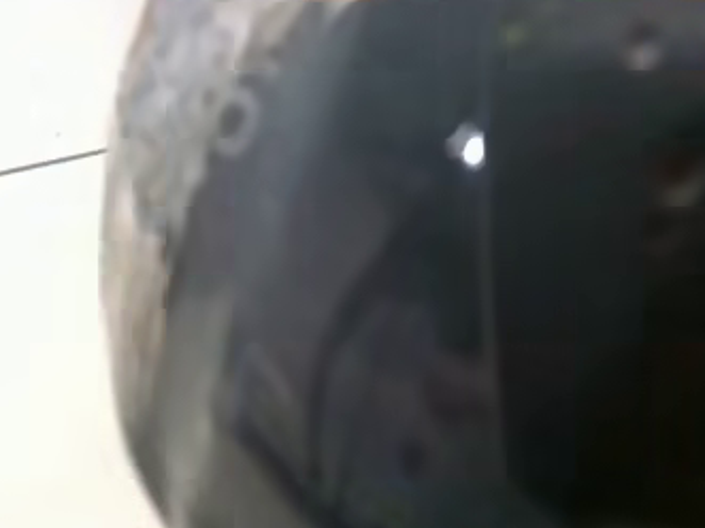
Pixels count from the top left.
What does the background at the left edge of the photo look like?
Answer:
It is a plain, pale white surface with a thin dark line across it.
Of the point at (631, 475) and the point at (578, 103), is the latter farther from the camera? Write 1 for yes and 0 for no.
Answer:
1
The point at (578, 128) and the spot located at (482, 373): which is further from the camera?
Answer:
The point at (578, 128)
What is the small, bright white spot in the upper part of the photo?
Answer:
A reflection of light
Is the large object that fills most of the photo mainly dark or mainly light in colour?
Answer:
Mainly dark
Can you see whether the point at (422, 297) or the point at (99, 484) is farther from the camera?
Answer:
The point at (99, 484)
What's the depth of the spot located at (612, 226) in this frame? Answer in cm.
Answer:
Around 9.4 cm
